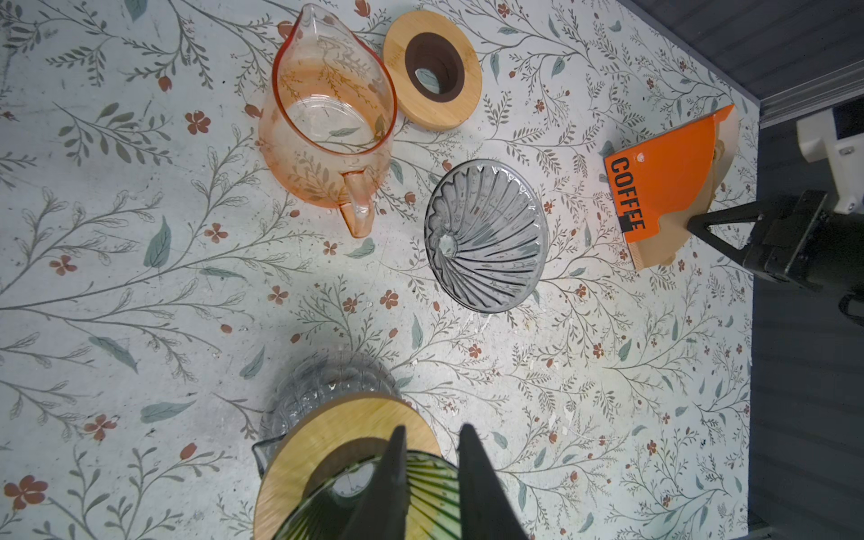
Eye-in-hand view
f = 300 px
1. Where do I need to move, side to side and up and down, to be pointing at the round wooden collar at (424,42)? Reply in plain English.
Lining up the fingers on the round wooden collar at (424,42) means moving them 0.3 cm left and 13.8 cm up.
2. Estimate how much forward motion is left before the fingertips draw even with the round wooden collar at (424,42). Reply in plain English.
Along the gripper's pointing direction, the round wooden collar at (424,42) lies ahead of the fingertips by 27.6 cm.
